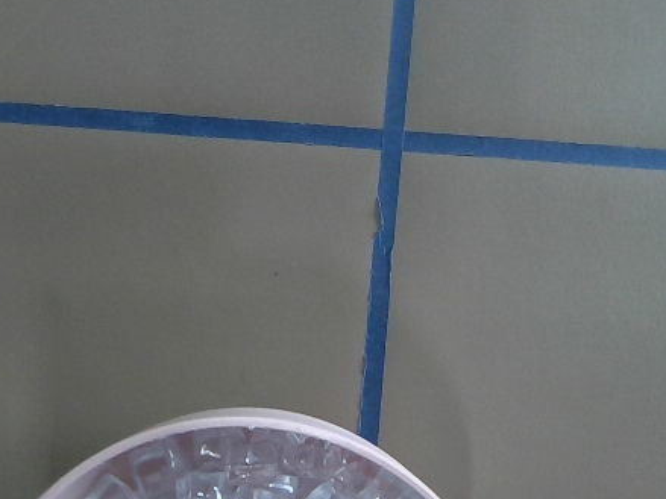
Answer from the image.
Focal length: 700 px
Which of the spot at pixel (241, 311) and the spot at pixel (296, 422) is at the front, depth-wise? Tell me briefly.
the spot at pixel (296, 422)
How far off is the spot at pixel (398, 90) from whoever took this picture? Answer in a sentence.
I'd say 33.9 cm.
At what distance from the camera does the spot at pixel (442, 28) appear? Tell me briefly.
33.8 cm, roughly.
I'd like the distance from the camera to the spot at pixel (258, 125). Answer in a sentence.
I'd say 33.8 cm.
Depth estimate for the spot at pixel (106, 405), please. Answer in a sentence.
The depth is 34.6 cm.
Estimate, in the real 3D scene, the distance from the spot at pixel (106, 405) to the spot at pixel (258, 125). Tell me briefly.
About 15.8 cm, straight-line.
